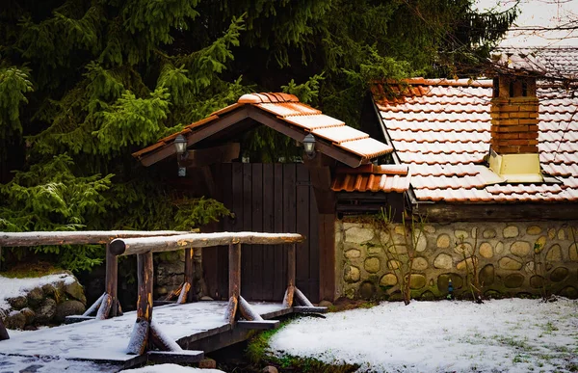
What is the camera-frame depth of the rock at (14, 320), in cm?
966.4
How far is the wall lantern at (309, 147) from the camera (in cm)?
1070.3
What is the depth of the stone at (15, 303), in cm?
988.3
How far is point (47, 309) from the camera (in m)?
10.211
